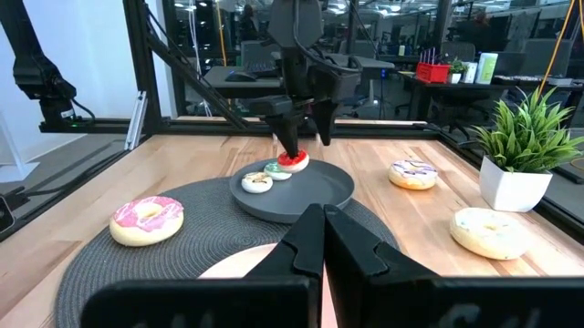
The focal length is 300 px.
**Question:** Scanning this photo from bottom to top, which of the red-iced donut at (293, 165) or the pink-iced donut at (147, 220) do you reach last?
**Answer:** the red-iced donut

**Question:** After a vertical flip of this frame, where would the pink-iced donut at (147, 220) appear: right or left?
**Answer:** left

**Question:** Suppose the photo is turned upside down. Does the pink-iced donut at (147, 220) end up nearer the top than the red-iced donut at (293, 165)?
**Answer:** yes

**Question:** If a robot sorting these two by position mixed up its rule and ordered them right-to-left instead of left-to-right, which comes first, the red-iced donut at (293, 165) or the pink-iced donut at (147, 220)?
**Answer:** the red-iced donut

